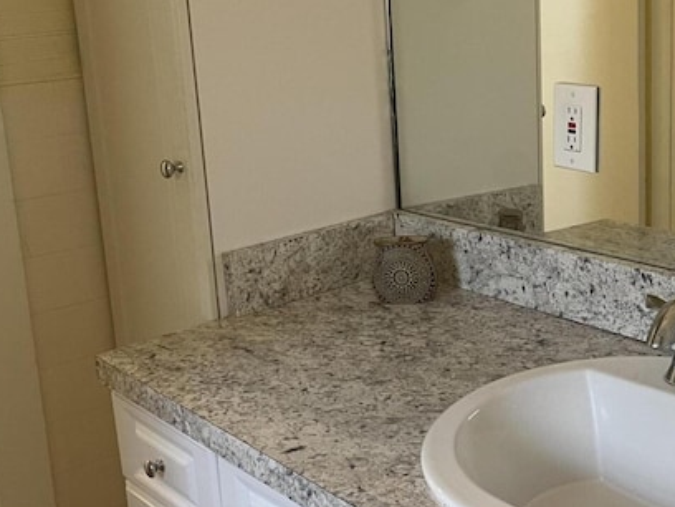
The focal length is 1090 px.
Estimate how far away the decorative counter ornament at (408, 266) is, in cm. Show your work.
Edges: (404, 236), (404, 305)
Actual size ≈ 11.0 cm
Size in the image = 305 - 236 = 69 px
Depth = focal length · actual size / size in the image = 1090 · 11.0 / 69 = 173.8 cm
